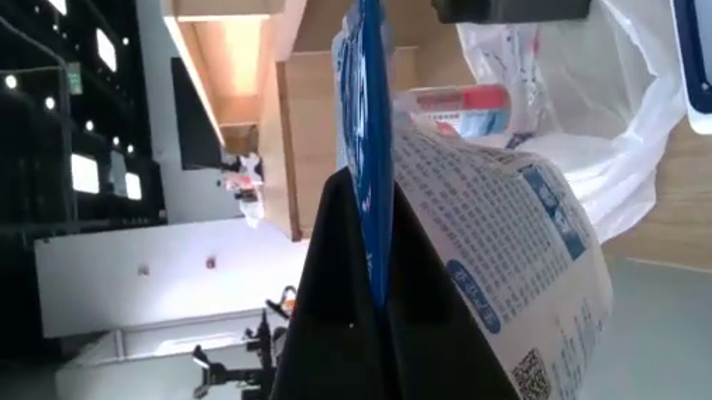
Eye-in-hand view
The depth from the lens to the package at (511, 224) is 0.14 m.
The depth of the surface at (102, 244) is 4.61 m.
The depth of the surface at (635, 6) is 0.32 m.
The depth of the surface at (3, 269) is 4.01 m.
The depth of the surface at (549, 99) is 0.52 m.
